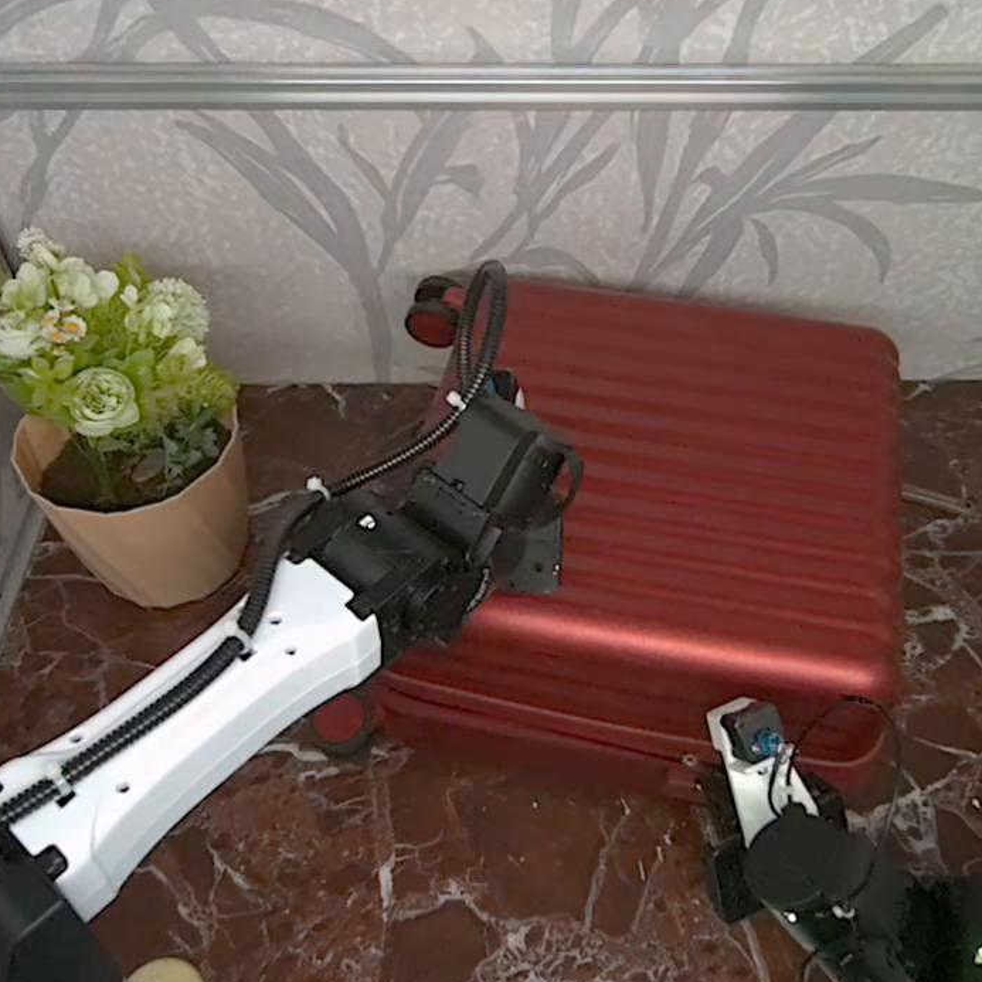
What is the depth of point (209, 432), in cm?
100.6
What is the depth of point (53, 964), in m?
0.419
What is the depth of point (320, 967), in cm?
82.9
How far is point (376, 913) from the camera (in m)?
0.857
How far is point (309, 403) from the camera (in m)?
1.215
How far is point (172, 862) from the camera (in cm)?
88.0
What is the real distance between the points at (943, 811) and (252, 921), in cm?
59.4
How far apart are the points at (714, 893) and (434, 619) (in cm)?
29.3
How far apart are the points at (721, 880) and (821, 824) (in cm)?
12.3
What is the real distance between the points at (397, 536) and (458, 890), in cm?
45.2
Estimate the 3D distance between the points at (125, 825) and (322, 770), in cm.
50.3
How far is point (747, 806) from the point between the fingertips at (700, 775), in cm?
10.7
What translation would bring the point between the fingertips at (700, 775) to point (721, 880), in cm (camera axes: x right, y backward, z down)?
-0.5, 10.2, 3.9
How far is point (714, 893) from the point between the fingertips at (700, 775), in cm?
11.1
